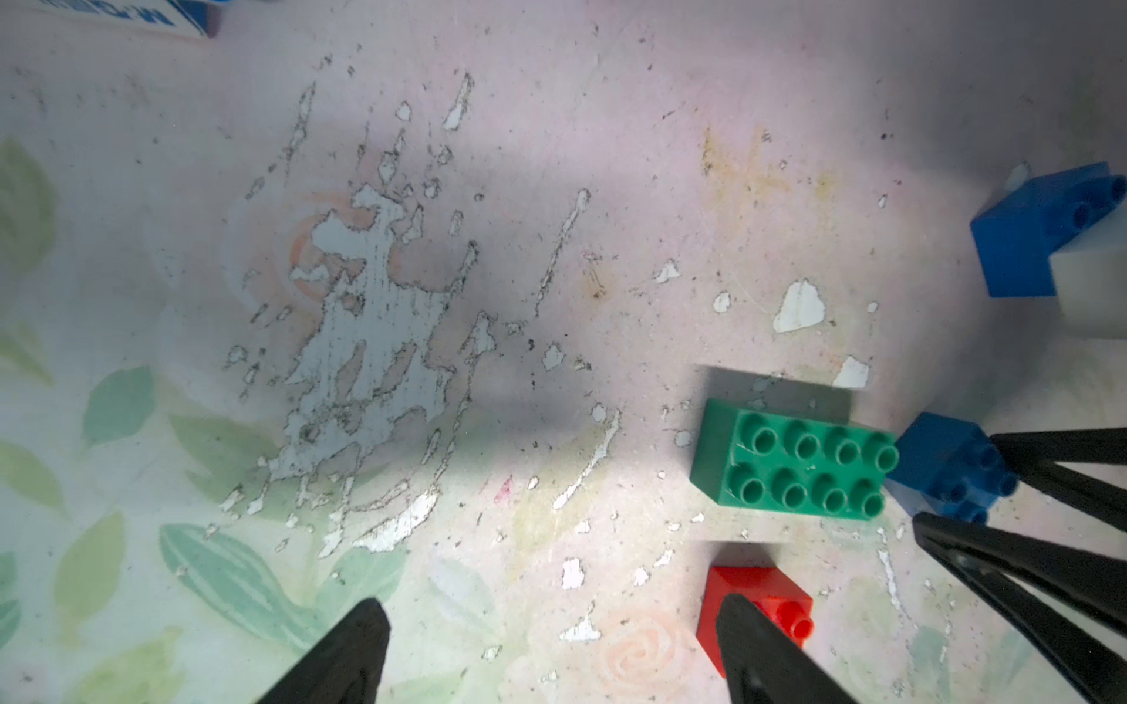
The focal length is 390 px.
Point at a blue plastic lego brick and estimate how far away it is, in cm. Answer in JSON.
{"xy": [952, 475], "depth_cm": 14.5}
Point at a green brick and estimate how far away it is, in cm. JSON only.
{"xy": [769, 463], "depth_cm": 13.2}
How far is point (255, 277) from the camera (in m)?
0.116
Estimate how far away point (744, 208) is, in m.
0.136
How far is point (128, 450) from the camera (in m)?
0.118
